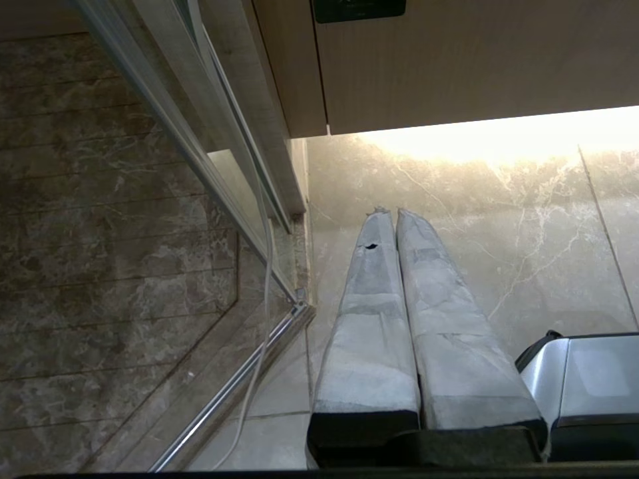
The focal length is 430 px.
**Question:** Which of these two is further from the camera: the spot at pixel 312,301, the spot at pixel 84,92?
A) the spot at pixel 84,92
B) the spot at pixel 312,301
**Answer:** A

**Question:** What depth does the camera see the spot at pixel 75,181 at?
A) 150 centimetres
B) 288 centimetres
C) 78 centimetres
D) 41 centimetres
**Answer:** C

**Question:** Which is closer: the spot at pixel 18,175, the spot at pixel 108,432?
A) the spot at pixel 18,175
B) the spot at pixel 108,432
**Answer:** B

**Question:** How much distance separates the camera from the spot at pixel 368,120?
A) 36 centimetres
B) 13 centimetres
C) 60 centimetres
D) 21 centimetres
**Answer:** C

**Question:** So how far away from us is the spot at pixel 551,77 in this picture?
A) 54 centimetres
B) 89 centimetres
**Answer:** A

